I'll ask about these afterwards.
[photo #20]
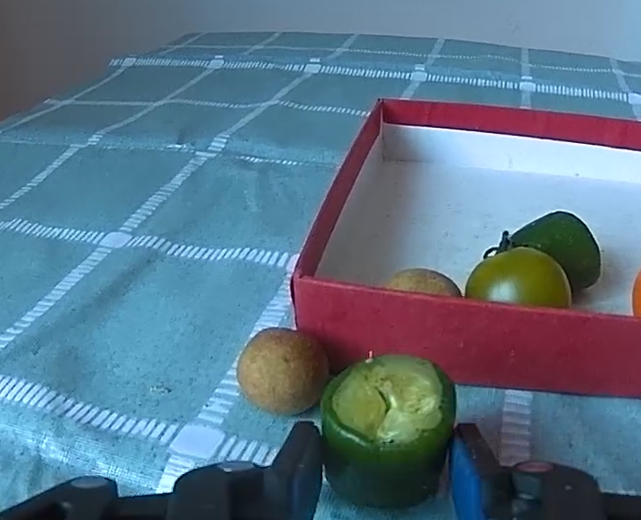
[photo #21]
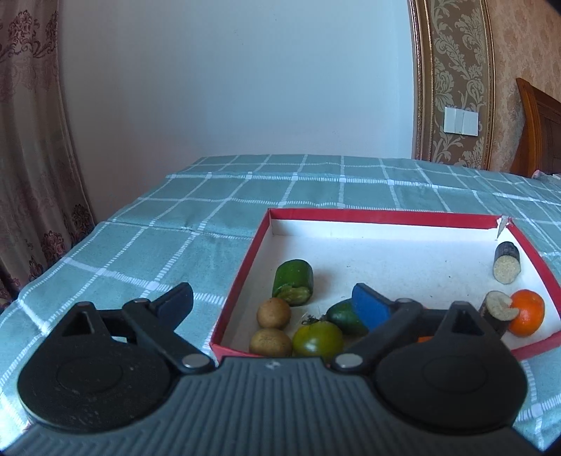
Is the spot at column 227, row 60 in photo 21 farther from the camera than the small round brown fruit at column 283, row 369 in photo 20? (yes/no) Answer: Yes.
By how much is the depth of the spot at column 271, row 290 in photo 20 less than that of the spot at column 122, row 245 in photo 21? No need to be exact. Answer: 2 inches.
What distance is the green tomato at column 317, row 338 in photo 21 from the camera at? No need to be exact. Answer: Around 6 inches.
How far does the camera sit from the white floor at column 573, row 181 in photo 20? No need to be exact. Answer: Around 13 inches.
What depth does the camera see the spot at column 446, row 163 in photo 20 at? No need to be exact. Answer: Around 14 inches.
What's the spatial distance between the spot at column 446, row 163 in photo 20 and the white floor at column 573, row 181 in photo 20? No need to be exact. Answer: Around 3 inches.
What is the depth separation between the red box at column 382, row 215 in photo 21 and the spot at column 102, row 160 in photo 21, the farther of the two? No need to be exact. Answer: Around 21 inches.
